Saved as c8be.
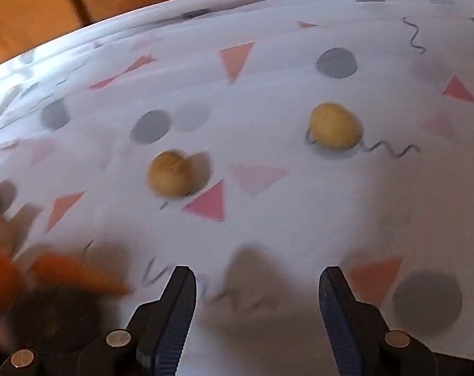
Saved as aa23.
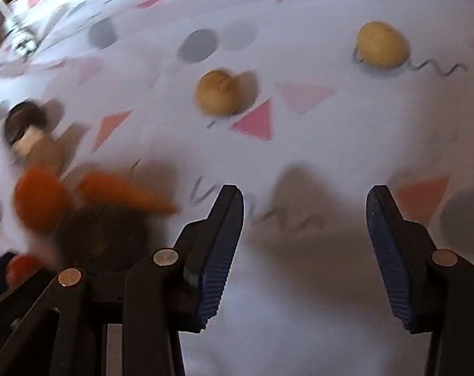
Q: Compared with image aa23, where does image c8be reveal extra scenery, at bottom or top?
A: Top.
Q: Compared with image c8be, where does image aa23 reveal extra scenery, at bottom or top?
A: Bottom.
